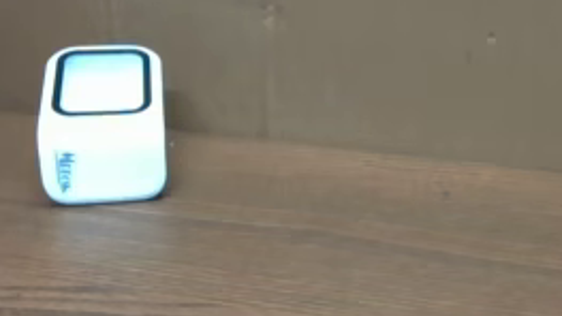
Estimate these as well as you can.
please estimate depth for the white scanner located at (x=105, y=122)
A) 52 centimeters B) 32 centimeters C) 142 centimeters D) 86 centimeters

A) 52 centimeters

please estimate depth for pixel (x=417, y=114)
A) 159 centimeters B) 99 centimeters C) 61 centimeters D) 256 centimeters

C) 61 centimeters

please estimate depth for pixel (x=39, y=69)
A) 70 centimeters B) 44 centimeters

A) 70 centimeters

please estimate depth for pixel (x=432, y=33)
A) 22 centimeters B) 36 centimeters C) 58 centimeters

C) 58 centimeters

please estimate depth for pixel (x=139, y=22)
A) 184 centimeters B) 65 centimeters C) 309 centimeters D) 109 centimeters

B) 65 centimeters

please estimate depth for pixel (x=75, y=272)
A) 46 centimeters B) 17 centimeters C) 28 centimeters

A) 46 centimeters

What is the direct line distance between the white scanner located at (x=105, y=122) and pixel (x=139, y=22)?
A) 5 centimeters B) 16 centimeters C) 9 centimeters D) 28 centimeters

B) 16 centimeters

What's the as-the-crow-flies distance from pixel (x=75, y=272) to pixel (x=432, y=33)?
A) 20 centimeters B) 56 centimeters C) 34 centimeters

C) 34 centimeters

